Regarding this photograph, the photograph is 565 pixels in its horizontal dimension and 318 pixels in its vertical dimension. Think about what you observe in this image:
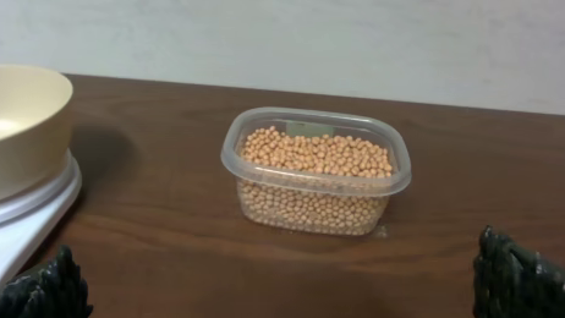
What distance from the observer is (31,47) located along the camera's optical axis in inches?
23.50

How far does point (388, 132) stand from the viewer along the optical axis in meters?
0.381

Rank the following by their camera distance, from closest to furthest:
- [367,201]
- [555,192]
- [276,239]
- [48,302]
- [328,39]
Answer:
[48,302], [367,201], [276,239], [555,192], [328,39]

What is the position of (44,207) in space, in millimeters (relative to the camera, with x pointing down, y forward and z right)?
(40, 324, -198)

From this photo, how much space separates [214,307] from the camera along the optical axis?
0.934 ft

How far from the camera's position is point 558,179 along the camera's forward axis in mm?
459

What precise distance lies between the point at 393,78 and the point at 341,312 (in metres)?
0.406

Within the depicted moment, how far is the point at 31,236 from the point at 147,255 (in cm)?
8.8

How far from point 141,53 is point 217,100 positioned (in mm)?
146

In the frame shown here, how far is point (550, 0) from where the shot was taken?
0.530m

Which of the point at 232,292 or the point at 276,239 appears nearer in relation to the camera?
the point at 232,292

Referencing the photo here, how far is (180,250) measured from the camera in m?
0.328

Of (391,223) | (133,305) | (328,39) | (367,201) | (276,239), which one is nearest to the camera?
(133,305)

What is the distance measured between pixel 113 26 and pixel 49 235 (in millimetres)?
363

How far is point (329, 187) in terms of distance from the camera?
0.301 metres

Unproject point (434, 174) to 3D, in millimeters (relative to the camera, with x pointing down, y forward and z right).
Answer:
(16, 449, 169)

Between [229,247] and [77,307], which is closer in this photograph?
[77,307]

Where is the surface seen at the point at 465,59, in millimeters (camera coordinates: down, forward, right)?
(-146, 578, 265)

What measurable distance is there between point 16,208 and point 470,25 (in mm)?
577

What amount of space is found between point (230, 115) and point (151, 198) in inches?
7.65

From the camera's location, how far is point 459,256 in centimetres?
34.4

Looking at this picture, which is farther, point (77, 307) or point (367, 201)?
point (367, 201)

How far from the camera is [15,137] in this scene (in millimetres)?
271
